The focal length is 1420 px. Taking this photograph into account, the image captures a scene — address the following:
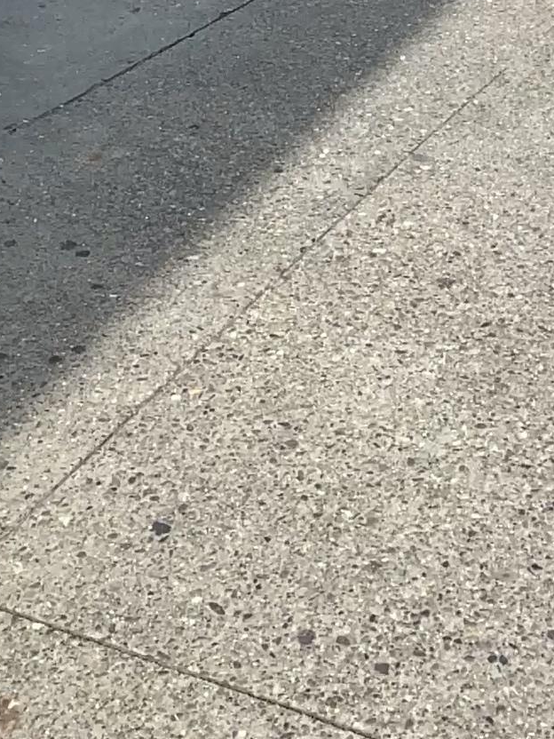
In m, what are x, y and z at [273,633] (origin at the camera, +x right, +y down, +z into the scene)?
(0.00, 0.39, 2.14)

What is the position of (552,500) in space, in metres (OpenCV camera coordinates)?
(0.47, 0.22, 2.38)

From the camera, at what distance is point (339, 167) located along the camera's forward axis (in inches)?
139

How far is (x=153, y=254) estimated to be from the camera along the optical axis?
317 centimetres

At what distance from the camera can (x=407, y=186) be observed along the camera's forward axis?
342cm

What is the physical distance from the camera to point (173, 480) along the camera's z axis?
8.08 feet

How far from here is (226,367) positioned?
276 centimetres

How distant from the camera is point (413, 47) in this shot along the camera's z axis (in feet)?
13.9

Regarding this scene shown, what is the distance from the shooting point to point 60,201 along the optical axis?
3413 mm

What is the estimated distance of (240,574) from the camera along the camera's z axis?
7.41ft

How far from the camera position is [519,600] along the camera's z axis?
7.14ft

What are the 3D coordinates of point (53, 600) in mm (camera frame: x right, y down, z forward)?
(-339, 352, 2222)
